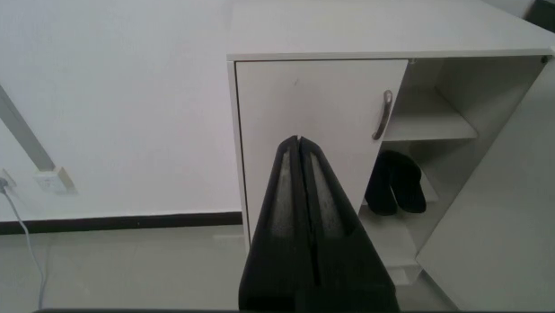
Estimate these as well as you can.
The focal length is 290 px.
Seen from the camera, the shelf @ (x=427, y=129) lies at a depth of 59.6 centimeters.
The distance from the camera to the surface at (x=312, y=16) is 47.5 centimeters.
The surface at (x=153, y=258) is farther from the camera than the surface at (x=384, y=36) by 53.3 centimeters.
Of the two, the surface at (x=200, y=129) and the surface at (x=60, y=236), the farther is the surface at (x=60, y=236).
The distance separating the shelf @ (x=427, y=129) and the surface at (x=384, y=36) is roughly 25.6 centimeters.
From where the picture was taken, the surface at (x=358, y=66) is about 40.1 centimeters away.
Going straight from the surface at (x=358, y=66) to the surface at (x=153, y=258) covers 88.9 centimeters.
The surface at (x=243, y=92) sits 40.5 centimeters from the camera.
